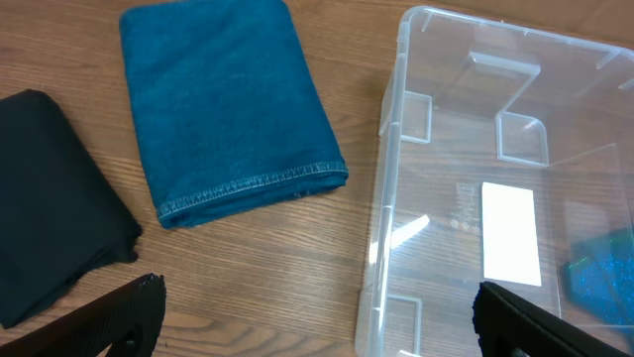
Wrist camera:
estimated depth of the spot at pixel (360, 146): 17.1 inches.
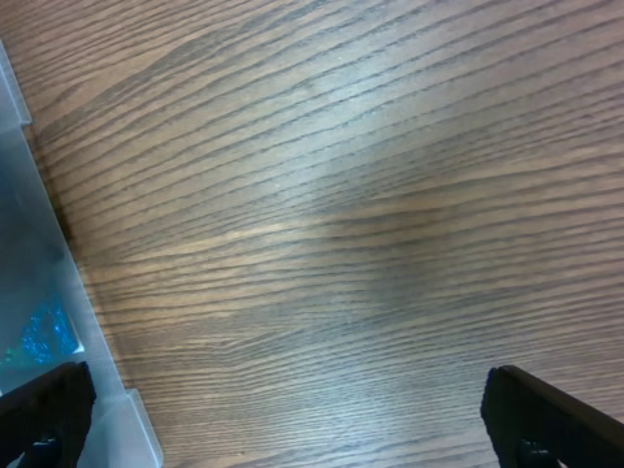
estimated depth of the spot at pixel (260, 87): 9.8 inches.
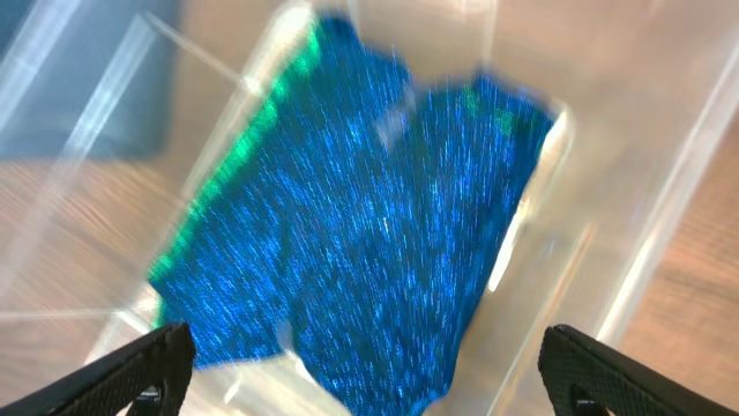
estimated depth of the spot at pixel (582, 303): 9.2 inches.
